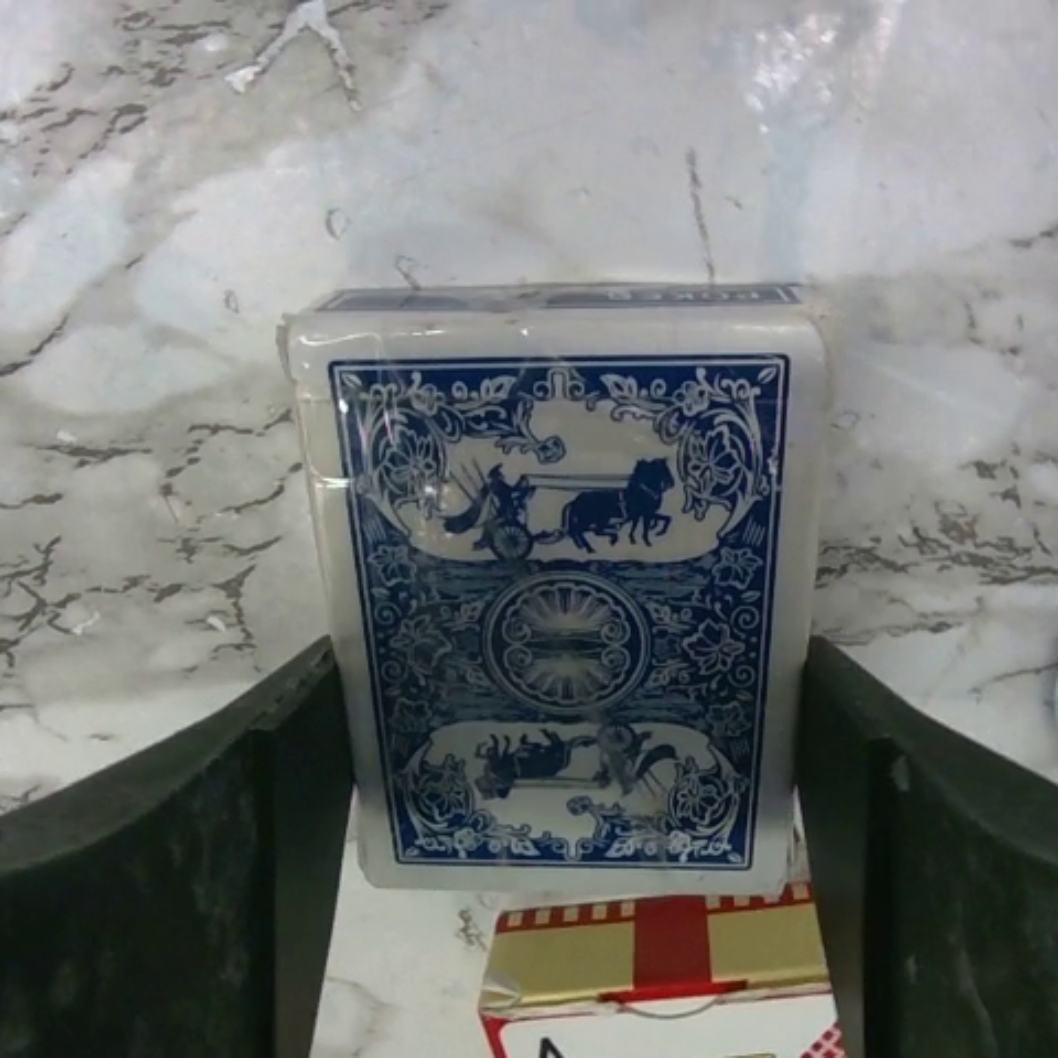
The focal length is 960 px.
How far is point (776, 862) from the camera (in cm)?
13.9
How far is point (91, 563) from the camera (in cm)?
14.7
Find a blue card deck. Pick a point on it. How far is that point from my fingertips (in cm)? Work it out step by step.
Where the fingertips would meet: at (582, 656), depth ≈ 14.9 cm
Blue card deck: at (567, 430), depth ≈ 11.4 cm
Forward = object depth − fingertip depth = 11.4 − 14.9 = -3.5 cm
Right of the fingertips ≈ -0.1 cm
Down from the fingertips ≈ -3.1 cm
Distance = √(forward² + right² + down²) = √((-3.5)² + (-0.1)² + (-3.1)²) = 4.7 cm
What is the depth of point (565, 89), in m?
0.12
